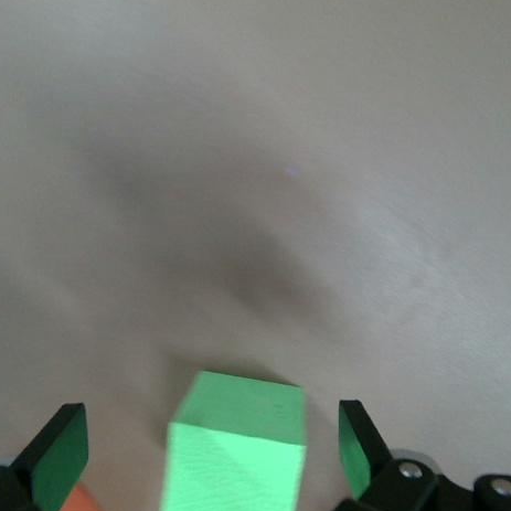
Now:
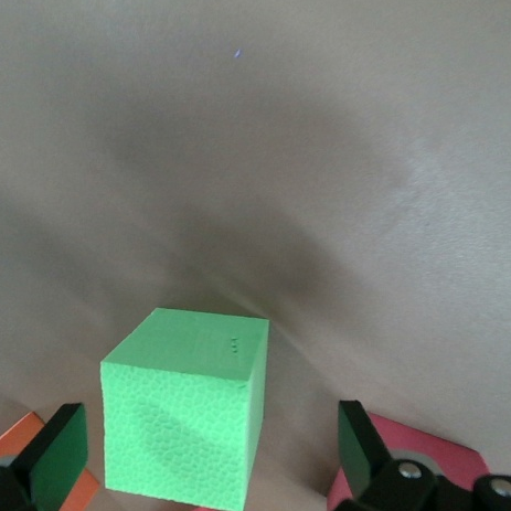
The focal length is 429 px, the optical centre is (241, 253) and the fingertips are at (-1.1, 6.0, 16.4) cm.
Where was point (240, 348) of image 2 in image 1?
[284, 414]
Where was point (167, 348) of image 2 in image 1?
[224, 411]
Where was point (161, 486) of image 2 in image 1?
out of view
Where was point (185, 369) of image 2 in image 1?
[245, 432]
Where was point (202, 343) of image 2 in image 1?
[253, 408]
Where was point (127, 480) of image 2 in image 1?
out of view
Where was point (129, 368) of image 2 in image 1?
[197, 429]
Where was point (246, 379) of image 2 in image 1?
[297, 443]
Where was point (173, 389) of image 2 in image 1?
[235, 449]
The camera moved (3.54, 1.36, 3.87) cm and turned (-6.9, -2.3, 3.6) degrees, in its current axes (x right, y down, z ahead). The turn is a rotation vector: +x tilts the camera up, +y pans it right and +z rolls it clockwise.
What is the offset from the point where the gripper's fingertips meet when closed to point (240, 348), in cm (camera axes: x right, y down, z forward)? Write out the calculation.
In image 1: (284, 414)
Lens distortion: small
Without the rotation = (284, 414) rotated by (6.9, 2.3, -3.6) degrees = (308, 355)
Disparity in x = 308 - 240 = 68 px
Pixels from centre = 308 - 241 = 67 px
Depth = (focal length * move right - pixels from centre * move ahead) / disparity = (429 * 3.54 - 67 * 3.87) / 68 = (1518.66 - 259.29) / 68 = 1259.37 / 68 = 18.5 cm
Right of the camera = (x - centre x) * depth / focal length = (240 - 241) * 18.5 / 429 = 0.0 cm
Down from the camera = (y - centre y) * depth / focal length = (348 - 253) * 18.5 / 429 = 4.1 cm
From the fingertips = (right, down, depth) - fingertips = (0.0, 4.1, 18.5) - (-1.1, 6.0, 16.4) = (1.1, -1.9, 2.1) cm
Would the fingertips close on that exact spot? no
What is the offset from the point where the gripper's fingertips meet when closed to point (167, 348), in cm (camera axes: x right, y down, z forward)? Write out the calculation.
In image 1: (224, 411)
Lens distortion: small
Without the rotation = (224, 411) rotated by (6.9, 2.3, -3.6) degrees = (250, 355)
Disparity in x = 250 - 167 = 83 px
Pixels from centre = 250 - 241 = 9 px
Depth = (focal length * move right - pixels from centre * move ahead) / disparity = (429 * 3.54 - 9 * 3.87) / 83 = (1518.66 - 34.83) / 83 = 1483.83 / 83 = 17.9 cm
Right of the camera = (x - centre x) * depth / focal length = (167 - 241) * 17.9 / 429 = -3.1 cm
Down from the camera = (y - centre y) * depth / focal length = (348 - 253) * 17.9 / 429 = 4.0 cm
From the fingertips = (right, down, depth) - fingertips = (-3.1, 4.0, 17.9) - (-1.1, 6.0, 16.4) = (-2.0, -2.0, 1.5) cm
Would the fingertips close on that exact spot? no
